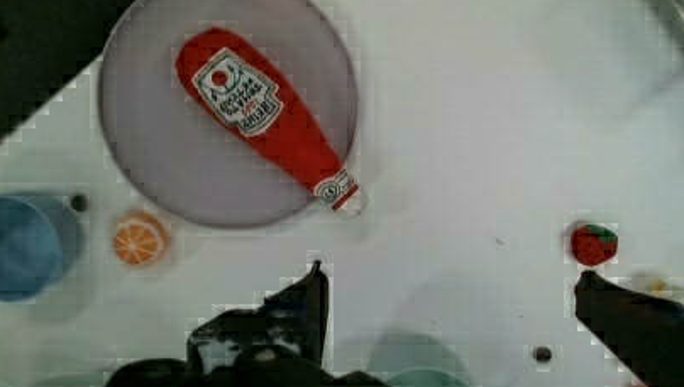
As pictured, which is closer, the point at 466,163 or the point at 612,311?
the point at 612,311

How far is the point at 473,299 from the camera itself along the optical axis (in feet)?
1.71

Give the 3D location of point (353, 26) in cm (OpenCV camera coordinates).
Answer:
(1.1, -17.4, 54.3)

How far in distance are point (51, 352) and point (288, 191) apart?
0.901ft

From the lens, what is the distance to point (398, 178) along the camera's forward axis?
1.741ft

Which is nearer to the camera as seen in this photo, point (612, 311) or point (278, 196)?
point (612, 311)

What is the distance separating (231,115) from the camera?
482 mm

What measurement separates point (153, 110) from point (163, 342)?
22.7 centimetres

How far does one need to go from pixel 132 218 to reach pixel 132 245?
26 millimetres

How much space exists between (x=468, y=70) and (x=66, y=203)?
16.68 inches

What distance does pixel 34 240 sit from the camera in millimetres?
509

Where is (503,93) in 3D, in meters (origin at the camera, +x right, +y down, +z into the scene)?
(0.168, -0.104, 0.542)

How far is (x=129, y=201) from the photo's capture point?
51.9 centimetres

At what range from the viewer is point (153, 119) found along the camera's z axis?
0.52 m

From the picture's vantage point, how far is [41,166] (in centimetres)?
51.6

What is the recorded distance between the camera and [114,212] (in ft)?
1.70

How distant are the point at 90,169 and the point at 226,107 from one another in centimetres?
15.4

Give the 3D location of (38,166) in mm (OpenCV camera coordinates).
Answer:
(-297, -27, 517)

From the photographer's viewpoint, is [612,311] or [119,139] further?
[119,139]

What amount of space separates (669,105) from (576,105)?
0.10m

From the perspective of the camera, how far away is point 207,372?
103 millimetres
